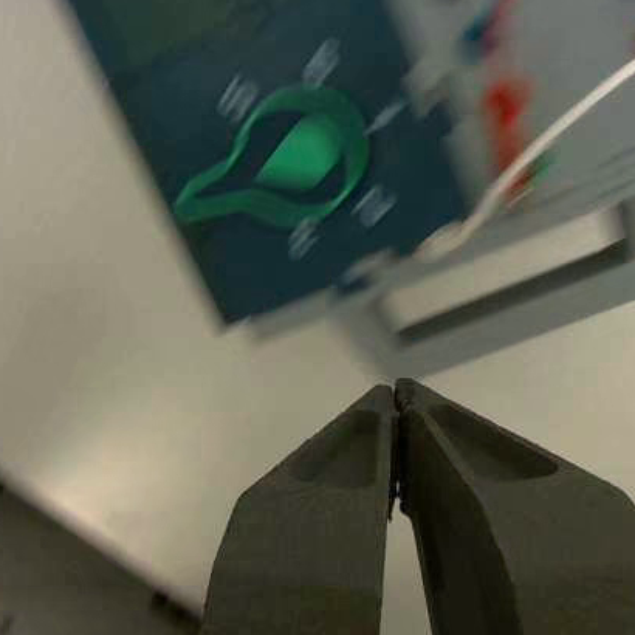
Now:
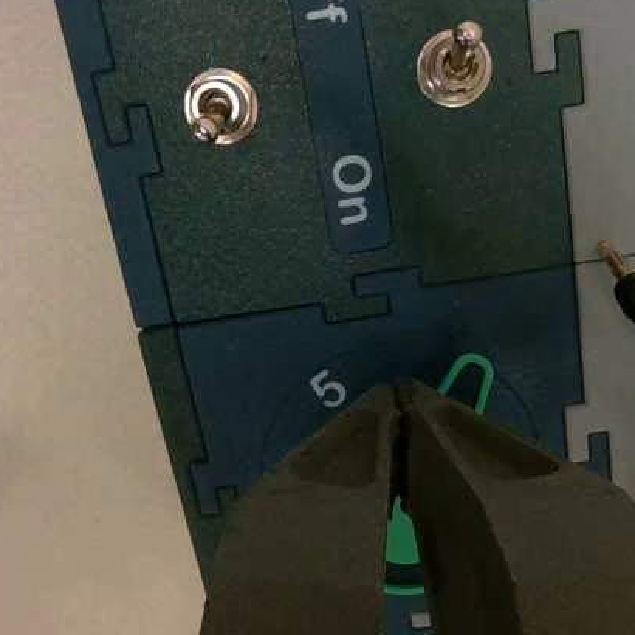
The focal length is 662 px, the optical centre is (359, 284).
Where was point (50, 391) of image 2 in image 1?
[92, 233]
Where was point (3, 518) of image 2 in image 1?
[83, 347]
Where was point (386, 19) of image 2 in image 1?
out of view
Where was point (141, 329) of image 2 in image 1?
[108, 89]
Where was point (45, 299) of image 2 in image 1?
[73, 160]
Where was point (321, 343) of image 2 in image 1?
[225, 63]
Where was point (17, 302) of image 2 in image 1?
[54, 168]
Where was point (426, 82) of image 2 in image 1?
out of view
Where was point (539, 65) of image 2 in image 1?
out of view
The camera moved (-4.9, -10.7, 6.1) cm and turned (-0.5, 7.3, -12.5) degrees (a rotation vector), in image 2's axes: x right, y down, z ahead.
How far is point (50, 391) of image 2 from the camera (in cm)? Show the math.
Match in image 1: (92, 233)
Lens distortion: small
Corrected for the turn = (92, 233) rotated by (0.5, -7.3, 12.5) degrees = (8, 154)
Disparity in y = 154 - 391 = -237 px
Pixels from centre = 154 - 284 = -130 px
Depth = (focal length * move down - pixels from centre * move ahead) / disparity = (662 * (-10.7) - (-130) * 6.1) / (-237) = (-7083.4 - (-793)) / (-237) = -6290.4 / (-237) = 26.5 cm
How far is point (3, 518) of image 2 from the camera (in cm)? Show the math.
Match in image 1: (83, 347)
Lens distortion: small
Corrected for the turn = (83, 347) rotated by (0.5, -7.3, 12.5) degrees = (-29, 270)
Disparity in y = 270 - 518 = -248 px
Pixels from centre = 270 - 284 = -14 px
Depth = (focal length * move down - pixels from centre * move ahead) / disparity = (662 * (-10.7) - (-14) * 6.1) / (-248) = (-7083.4 - (-85.4)) / (-248) = -6998 / (-248) = 28.2 cm
